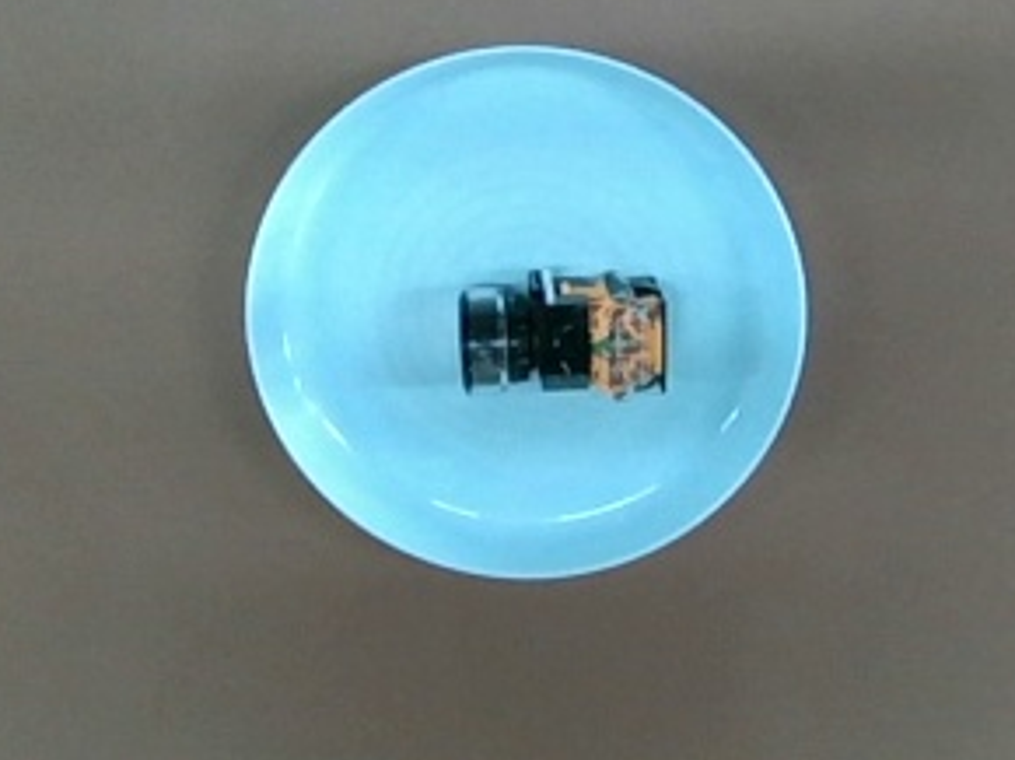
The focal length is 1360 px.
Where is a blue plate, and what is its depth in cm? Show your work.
Pixel: (502, 159)
Opposite edges: (246, 311), (803, 311)
Apparent size = 803 - 246 = 557 px
Physical size ≈ 18.3 cm
Depth = focal length * physical size / apparent size = 1360 * 18.3 / 557 = 44.7 cm
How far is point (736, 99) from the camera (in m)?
0.443
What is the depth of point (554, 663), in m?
0.508
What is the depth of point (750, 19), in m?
0.435
